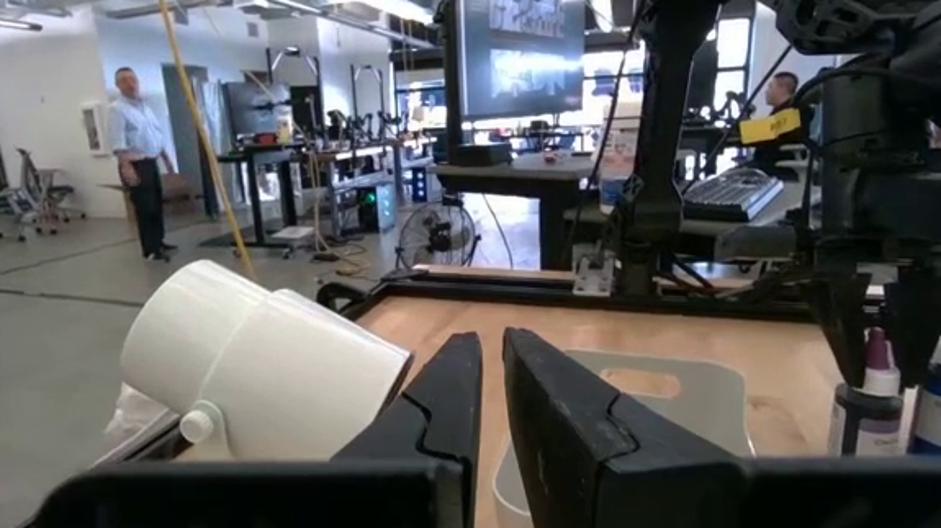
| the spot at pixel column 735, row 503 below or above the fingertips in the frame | below |
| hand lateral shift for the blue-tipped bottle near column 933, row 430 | right 34.0 cm |
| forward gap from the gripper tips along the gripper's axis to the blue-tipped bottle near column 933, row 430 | 21.1 cm |
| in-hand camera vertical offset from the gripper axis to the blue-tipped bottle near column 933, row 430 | down 19.1 cm |
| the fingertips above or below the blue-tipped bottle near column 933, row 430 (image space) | above |
